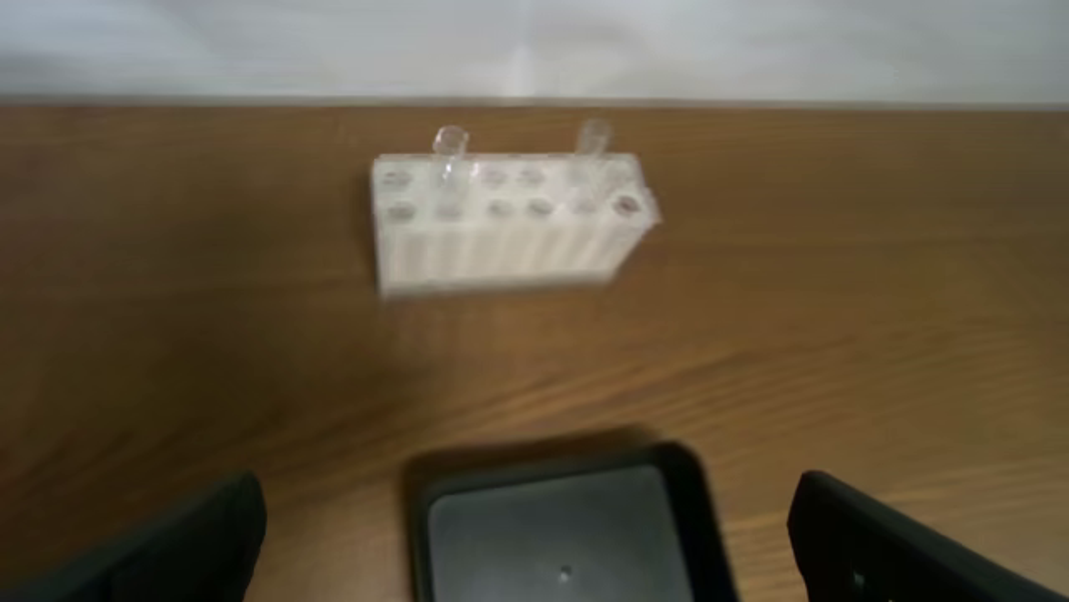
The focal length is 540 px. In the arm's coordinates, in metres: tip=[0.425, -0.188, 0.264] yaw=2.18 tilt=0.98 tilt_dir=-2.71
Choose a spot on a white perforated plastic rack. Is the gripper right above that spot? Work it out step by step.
White perforated plastic rack: pixel (491, 219)
Going straight down, the gripper lands at: (431, 558)
Offset right in the picture ≈ 0.009 m
Offset up in the picture ≈ 0.188 m
Picture right, in the arm's axes = (cos(yaw), sin(yaw)) = (cos(2.18), sin(2.18)) = (-0.572, 0.820)
Picture up, in the arm's axes = (-sin(yaw), cos(yaw)) = (-0.820, -0.572)
Move = offset right * picture right + offset up * picture up = 0.009 * (-0.572, 0.820) + 0.188 * (-0.820, -0.572) = (-0.159, -0.100) m
Target = tip + move = (0.425, -0.188) + (-0.159, -0.100) = (0.266, -0.288) m
Distance to move = sqrt((-0.159)^2 + (-0.100)^2) = 0.188 m
Lined up (within 0.02 m)? 0.188 >= 0.02, so no
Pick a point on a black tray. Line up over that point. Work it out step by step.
Black tray: pixel (588, 529)
Going straight down, the gripper lands at: (431, 558)
Offset right in the picture ≈ 0.100 m
Offset up in the picture ≈ 0.022 m
Picture right, in the arm's axes = (cos(yaw), sin(yaw)) = (cos(2.18), sin(2.18)) = (-0.572, 0.820)
Picture up, in the arm's axes = (-sin(yaw), cos(yaw)) = (-0.820, -0.572)
Move = offset right * picture right + offset up * picture up = 0.100 * (-0.572, 0.820) + 0.022 * (-0.820, -0.572) = (-0.075, 0.069) m
Target = tip + move = (0.425, -0.188) + (-0.075, 0.069) = (0.350, -0.119) m
Distance to move = sqrt((-0.075)^2 + 0.069^2) = 0.102 m
Lined up already (within 0.02 m)? 0.102 >= 0.02, so no
